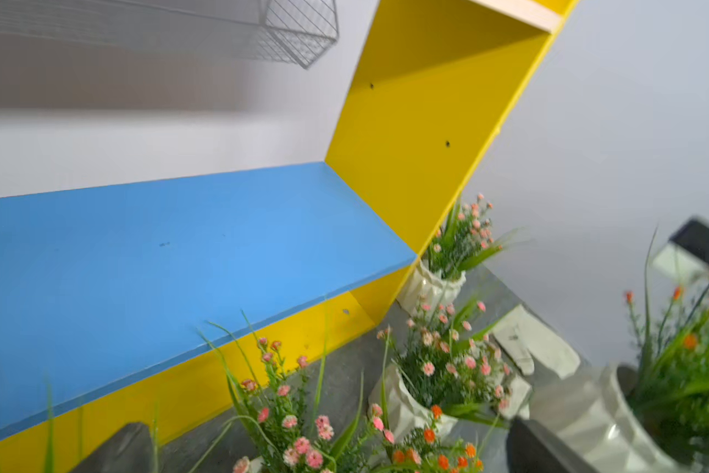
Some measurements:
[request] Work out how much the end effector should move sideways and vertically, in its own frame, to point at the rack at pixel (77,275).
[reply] 19.5 centimeters to the left, then 7.2 centimeters down.
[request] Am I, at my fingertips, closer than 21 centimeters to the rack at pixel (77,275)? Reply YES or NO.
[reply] NO.
